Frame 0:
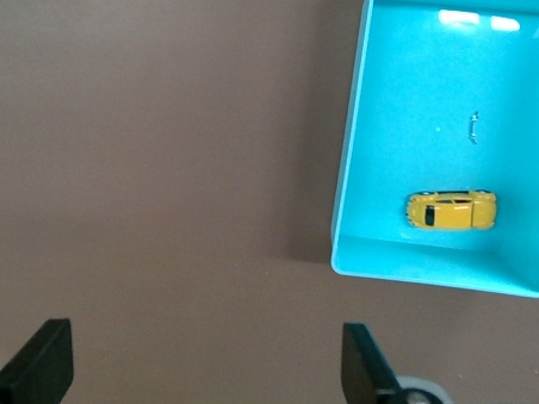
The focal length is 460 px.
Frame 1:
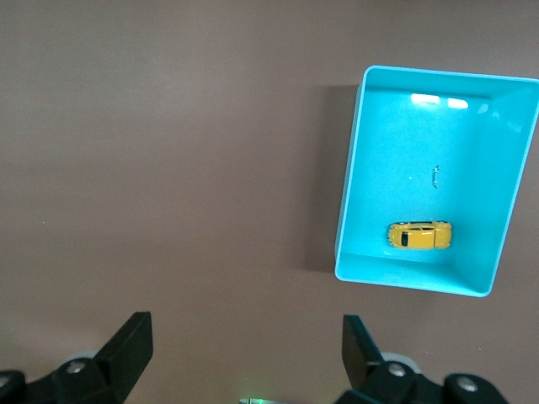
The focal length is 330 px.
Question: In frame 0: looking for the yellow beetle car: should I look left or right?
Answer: Right

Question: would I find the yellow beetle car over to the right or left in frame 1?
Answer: Right

